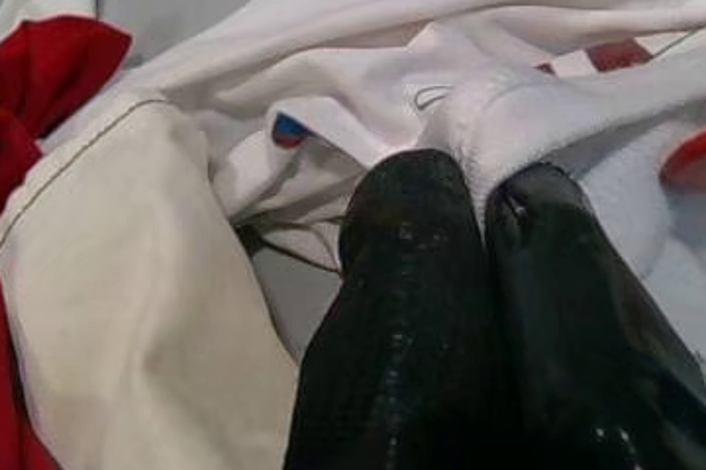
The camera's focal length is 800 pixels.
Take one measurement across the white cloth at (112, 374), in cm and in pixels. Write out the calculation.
True size ≈ 7.5 cm
Endpoints: (27, 409), (266, 313)
Size in pixels = sqrt((266 - 27)^2 + (409 - 313)^2) = 258 px
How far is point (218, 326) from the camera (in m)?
0.212
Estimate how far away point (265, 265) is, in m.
0.268
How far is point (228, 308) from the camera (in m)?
0.216
